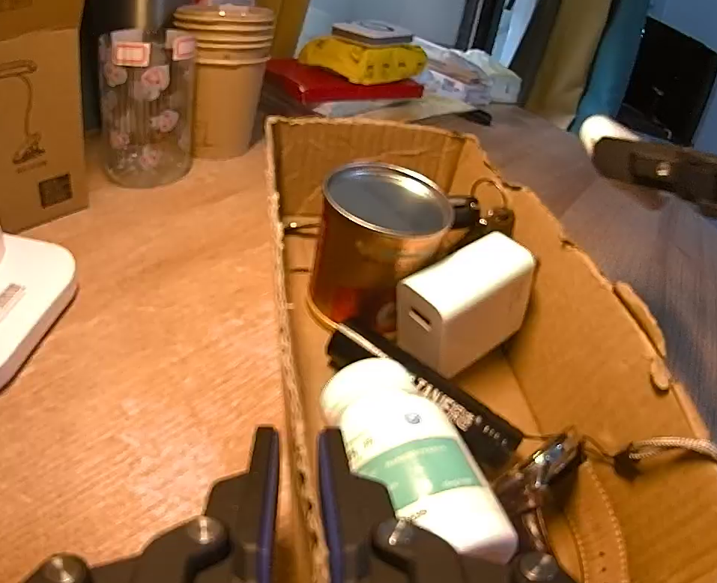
Which object, pixel x=270, y=299 or pixel x=661, y=173, has more distance to the camera?
[A] pixel x=270, y=299 [B] pixel x=661, y=173
Answer:
[A]
How far do you reckon pixel x=433, y=102 is from pixel x=661, y=173?
[A] 29.1in [B] 17.5in
Answer:
[B]
How far back is pixel x=613, y=71 relative to pixel x=604, y=323, as seen by the camera?
[A] 192.0in [B] 57.0in [C] 104.6in [D] 31.0in
Answer:
[D]
nearer the camera? pixel x=310, y=411 or pixel x=433, y=102
[A] pixel x=310, y=411 [B] pixel x=433, y=102
Answer:
[A]
